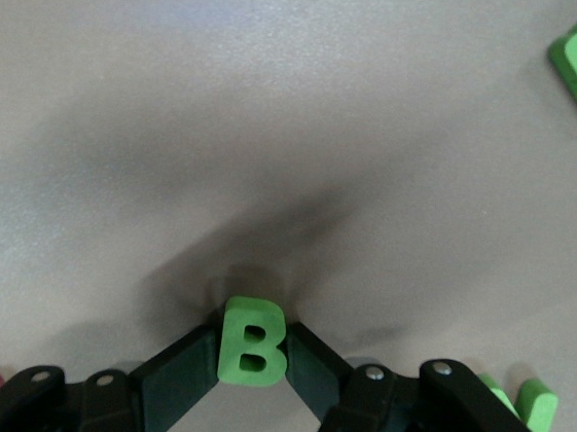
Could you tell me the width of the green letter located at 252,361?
2.0 cm

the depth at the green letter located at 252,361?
14.5 cm

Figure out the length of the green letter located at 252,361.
3.1 cm

